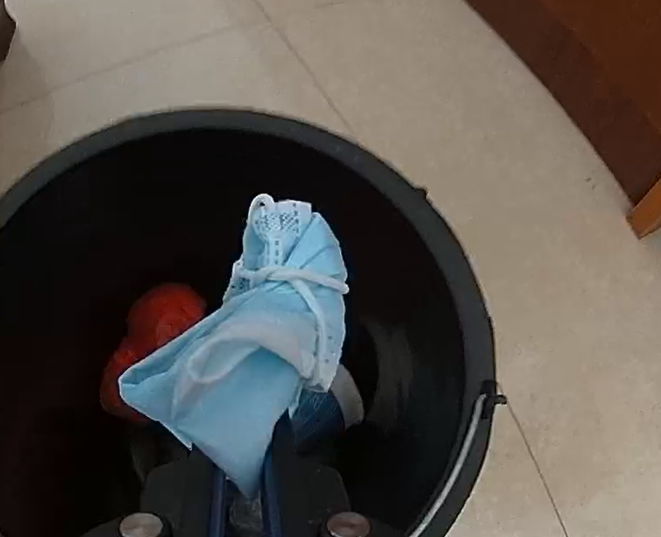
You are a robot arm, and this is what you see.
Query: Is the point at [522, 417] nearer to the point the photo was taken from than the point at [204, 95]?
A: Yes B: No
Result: A: Yes
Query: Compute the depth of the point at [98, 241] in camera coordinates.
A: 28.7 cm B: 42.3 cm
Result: A: 28.7 cm
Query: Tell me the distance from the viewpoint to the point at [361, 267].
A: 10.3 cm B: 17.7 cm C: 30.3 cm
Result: C: 30.3 cm
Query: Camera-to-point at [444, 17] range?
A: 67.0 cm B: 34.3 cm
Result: A: 67.0 cm
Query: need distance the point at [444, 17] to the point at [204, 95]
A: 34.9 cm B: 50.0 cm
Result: A: 34.9 cm
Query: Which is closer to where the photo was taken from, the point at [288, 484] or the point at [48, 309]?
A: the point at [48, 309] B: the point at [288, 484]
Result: B: the point at [288, 484]
